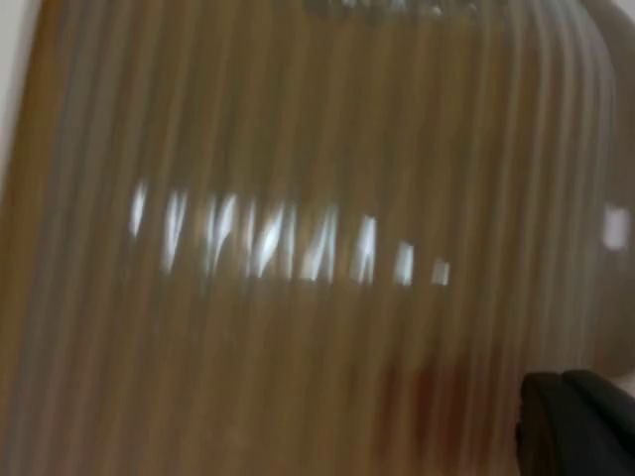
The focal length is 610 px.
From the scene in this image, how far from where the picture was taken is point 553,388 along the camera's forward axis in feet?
0.424
